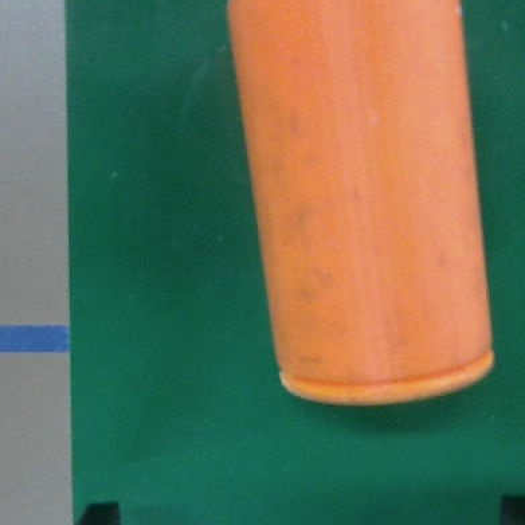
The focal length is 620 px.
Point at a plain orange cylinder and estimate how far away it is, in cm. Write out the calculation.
Pixel: (352, 66)
Endpoints: (254, 191), (475, 171)
Size in pixels = sqrt((475 - 254)^2 + (191 - 171)^2) = 222 px
Physical size ≈ 4.7 cm
Depth = focal length * physical size / size in pixels = 620 * 4.7 / 222 = 13.1 cm
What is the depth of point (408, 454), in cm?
15.7
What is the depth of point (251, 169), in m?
0.140
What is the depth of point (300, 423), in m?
0.156
